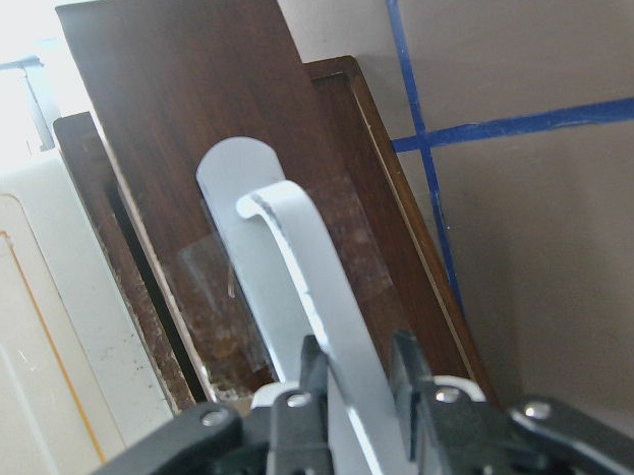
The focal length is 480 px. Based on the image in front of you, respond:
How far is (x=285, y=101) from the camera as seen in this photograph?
0.191 metres

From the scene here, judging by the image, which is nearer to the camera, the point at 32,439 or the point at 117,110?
the point at 117,110

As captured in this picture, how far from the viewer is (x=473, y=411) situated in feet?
0.338

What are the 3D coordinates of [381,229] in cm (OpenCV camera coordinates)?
(4.4, -0.6, 32.7)

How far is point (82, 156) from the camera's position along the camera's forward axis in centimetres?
25.9

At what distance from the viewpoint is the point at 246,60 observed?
0.188m

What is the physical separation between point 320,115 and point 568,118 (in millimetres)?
127

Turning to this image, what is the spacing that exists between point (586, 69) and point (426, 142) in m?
0.113

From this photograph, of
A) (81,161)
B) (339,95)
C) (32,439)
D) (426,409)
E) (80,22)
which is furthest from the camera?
(339,95)

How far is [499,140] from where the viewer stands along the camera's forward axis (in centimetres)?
27.0

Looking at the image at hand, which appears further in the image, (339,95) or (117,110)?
(339,95)

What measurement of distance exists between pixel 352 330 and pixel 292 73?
111mm

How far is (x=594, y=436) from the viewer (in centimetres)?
9.3

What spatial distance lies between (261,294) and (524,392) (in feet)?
0.814

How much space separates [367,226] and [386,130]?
16.2 cm

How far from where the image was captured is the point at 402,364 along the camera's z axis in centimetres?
12.8

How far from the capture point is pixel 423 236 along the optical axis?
0.339 meters

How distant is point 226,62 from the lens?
0.185 meters

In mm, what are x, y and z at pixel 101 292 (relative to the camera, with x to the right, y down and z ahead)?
(-115, 29, 255)

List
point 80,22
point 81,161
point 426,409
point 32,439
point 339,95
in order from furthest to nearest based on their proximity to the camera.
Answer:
point 339,95 → point 81,161 → point 32,439 → point 80,22 → point 426,409

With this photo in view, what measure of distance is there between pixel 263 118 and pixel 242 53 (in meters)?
0.027

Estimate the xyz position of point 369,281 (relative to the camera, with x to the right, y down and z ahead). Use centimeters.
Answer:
(2.2, 1.8, 19.7)
